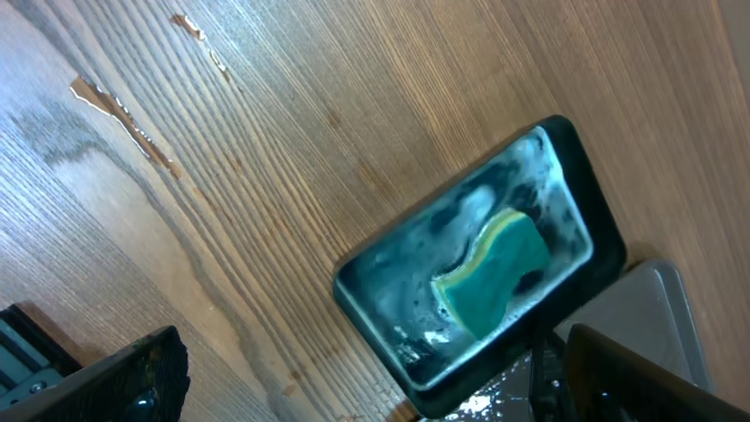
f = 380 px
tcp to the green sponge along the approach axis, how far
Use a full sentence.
The approach-axis offset between the TCP and the green sponge is 24.4 cm.
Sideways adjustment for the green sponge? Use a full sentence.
The lateral offset of the green sponge from the gripper fingertips is 13.0 cm right.
